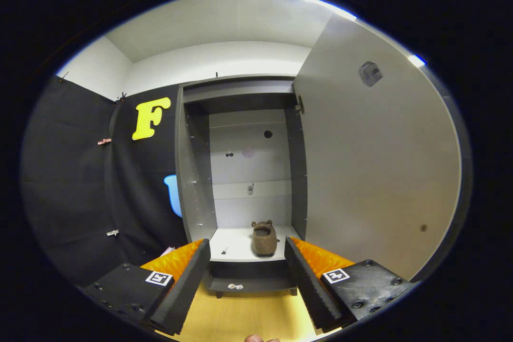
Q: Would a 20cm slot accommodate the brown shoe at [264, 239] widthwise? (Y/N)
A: Y
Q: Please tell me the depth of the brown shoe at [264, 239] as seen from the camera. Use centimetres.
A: 41.2cm
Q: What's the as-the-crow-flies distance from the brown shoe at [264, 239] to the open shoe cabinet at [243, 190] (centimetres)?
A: 30.5cm
